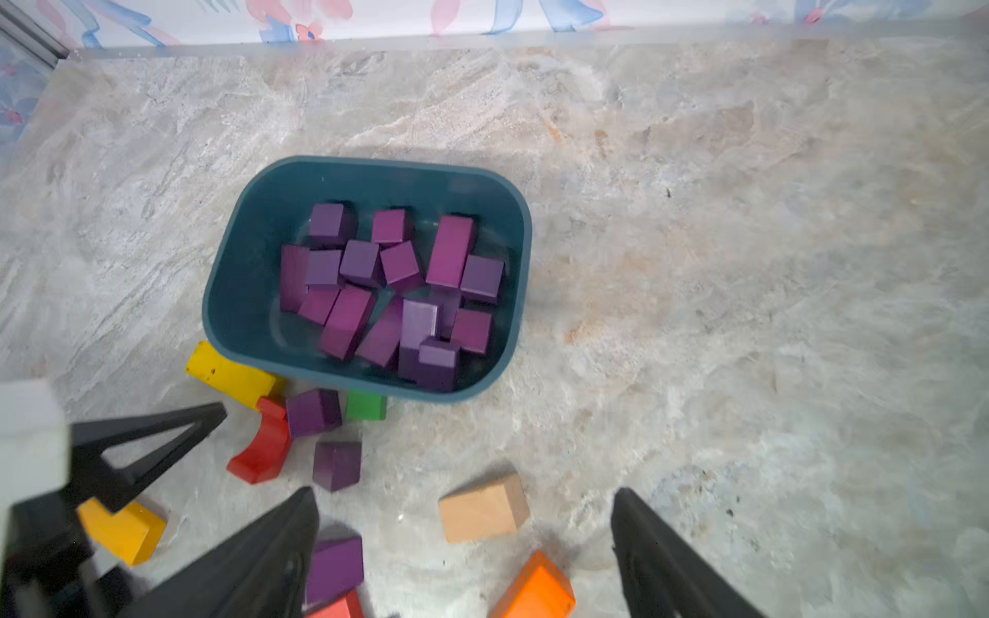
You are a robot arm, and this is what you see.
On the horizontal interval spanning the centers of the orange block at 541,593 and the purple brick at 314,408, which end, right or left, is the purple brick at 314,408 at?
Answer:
Left.
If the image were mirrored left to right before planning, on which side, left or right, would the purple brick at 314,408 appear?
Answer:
Right.
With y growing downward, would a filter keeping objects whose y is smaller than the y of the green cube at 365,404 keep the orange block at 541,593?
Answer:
No.
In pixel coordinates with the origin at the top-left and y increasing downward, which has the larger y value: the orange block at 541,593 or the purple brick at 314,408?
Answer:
The orange block.
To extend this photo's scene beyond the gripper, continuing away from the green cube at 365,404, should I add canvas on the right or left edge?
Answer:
Right.
